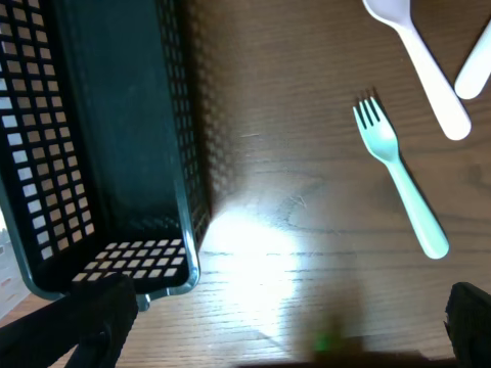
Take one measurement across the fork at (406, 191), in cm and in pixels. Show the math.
Physical size ~ 15.9 cm
Edges: (360, 100), (439, 257)
Size in pixels = sqrt((439 - 360)**2 + (257 - 100)**2) = 176 px
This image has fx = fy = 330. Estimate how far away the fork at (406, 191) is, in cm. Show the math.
Depth = focal length * physical size / size in pixels = 330 * 15.9 / 176 = 29.8 cm
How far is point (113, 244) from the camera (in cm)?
30.2
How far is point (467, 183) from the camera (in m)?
0.29
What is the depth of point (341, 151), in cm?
28.7
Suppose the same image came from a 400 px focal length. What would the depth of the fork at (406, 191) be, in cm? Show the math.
Depth = focal length * physical size / size in pixels = 400 * 15.9 / 176 = 36.1 cm
